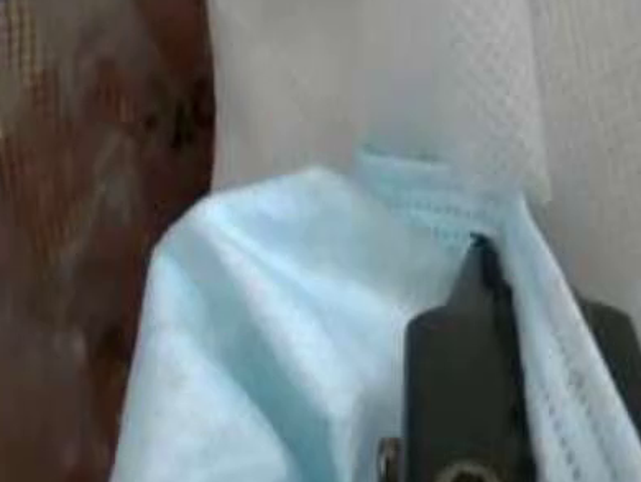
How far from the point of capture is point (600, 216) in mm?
126

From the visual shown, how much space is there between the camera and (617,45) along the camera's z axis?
0.390ft

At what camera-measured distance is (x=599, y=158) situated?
0.407 feet

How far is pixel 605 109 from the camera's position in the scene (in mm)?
122

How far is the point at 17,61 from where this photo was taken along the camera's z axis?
0.21m
